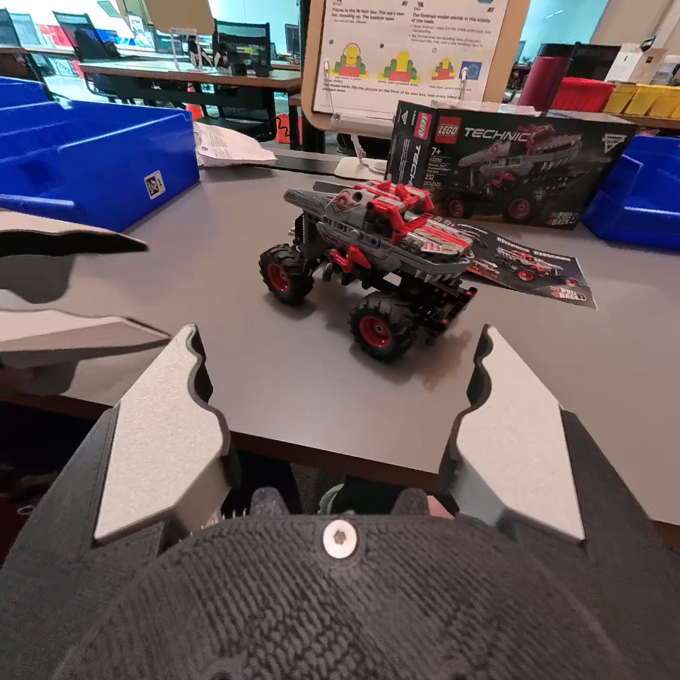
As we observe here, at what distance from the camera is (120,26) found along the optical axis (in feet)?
14.345

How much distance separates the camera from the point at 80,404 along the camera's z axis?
0.208 meters

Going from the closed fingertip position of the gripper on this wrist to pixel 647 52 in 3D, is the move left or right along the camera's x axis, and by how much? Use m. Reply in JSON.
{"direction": "right", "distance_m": 1.578}

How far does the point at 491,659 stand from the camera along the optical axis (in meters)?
0.038

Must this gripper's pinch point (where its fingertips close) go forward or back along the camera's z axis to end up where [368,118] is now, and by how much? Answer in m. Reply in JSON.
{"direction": "forward", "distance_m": 0.335}

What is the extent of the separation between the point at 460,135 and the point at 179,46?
3.762 m

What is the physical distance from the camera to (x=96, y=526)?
0.055 m

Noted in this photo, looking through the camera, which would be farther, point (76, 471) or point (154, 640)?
point (76, 471)

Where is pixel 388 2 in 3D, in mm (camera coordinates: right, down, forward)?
(78, -539, 456)

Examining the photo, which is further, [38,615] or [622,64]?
[622,64]

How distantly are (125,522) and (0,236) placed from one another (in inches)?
7.67

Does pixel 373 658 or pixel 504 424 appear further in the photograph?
pixel 504 424

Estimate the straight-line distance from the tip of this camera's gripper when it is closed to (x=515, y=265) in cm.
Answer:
32.7

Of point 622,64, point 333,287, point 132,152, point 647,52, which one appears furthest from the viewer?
point 622,64

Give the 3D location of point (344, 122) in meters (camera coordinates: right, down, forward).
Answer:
(0.007, -0.381, 0.501)

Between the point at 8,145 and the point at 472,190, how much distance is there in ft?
2.212

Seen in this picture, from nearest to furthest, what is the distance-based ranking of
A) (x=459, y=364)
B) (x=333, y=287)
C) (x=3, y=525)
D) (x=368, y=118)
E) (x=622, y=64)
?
1. (x=459, y=364)
2. (x=333, y=287)
3. (x=368, y=118)
4. (x=3, y=525)
5. (x=622, y=64)

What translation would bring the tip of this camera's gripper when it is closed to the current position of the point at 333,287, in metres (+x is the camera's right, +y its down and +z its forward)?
(-0.007, -0.045, 0.168)

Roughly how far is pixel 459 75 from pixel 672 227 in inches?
15.56

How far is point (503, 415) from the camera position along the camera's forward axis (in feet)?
0.256

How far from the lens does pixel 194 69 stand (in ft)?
5.132

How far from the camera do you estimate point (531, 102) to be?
537mm

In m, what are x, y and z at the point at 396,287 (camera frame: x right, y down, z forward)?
(0.048, -0.045, 0.244)

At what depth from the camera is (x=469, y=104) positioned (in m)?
0.415

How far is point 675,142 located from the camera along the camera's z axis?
54.7 cm

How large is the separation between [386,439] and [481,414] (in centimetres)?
12.8

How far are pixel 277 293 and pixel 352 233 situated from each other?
4.21 inches
